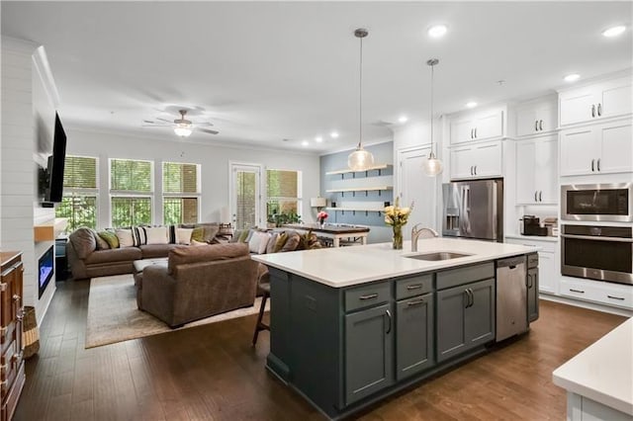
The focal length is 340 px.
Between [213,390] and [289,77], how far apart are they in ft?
11.0

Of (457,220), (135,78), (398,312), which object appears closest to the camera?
(398,312)

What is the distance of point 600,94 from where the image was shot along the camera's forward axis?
4.05 m

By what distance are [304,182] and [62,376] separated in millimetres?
7638

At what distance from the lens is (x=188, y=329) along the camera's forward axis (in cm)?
359

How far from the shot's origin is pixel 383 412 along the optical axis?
2176 mm

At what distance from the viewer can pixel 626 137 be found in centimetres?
384

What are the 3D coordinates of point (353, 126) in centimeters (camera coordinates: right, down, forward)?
(72, -165, 658)

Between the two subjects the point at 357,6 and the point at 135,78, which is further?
the point at 135,78

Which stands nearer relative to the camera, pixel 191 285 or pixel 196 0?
pixel 196 0

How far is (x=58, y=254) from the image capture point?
5.98 m

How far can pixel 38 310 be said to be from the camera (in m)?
3.66

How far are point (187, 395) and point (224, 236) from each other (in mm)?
5420

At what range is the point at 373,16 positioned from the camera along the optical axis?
2.73 m

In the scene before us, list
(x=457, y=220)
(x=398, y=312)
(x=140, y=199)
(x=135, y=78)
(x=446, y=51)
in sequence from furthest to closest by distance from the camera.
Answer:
(x=140, y=199) → (x=457, y=220) → (x=135, y=78) → (x=446, y=51) → (x=398, y=312)

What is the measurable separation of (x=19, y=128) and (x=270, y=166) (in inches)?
242

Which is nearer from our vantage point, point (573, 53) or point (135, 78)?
point (573, 53)

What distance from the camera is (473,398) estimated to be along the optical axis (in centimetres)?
233

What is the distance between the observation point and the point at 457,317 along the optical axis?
2.71m

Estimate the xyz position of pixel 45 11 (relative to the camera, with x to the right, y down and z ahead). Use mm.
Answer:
(-2154, -1581, 2682)

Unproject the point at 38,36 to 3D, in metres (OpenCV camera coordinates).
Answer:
(-2.52, -1.58, 3.06)

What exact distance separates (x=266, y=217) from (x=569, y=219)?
6.63 meters

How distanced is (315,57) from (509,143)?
3.27 metres
